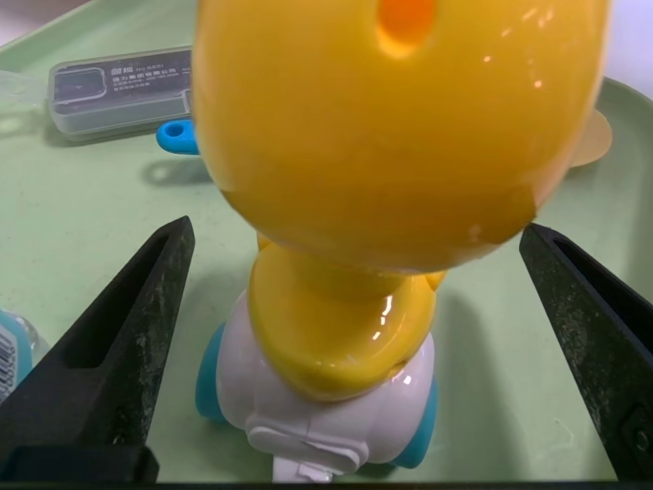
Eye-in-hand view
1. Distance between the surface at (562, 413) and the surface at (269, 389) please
Looks like 8.9 centimetres.
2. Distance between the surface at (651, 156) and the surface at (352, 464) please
Looks like 18.8 centimetres.
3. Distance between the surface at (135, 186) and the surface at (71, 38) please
Looks like 10.0 centimetres.
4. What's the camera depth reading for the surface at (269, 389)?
It's roughly 9.0 centimetres from the lens.
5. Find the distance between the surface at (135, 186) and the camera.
It's 16.1 centimetres away.
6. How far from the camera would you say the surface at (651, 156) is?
The surface at (651, 156) sits about 19.0 centimetres away.
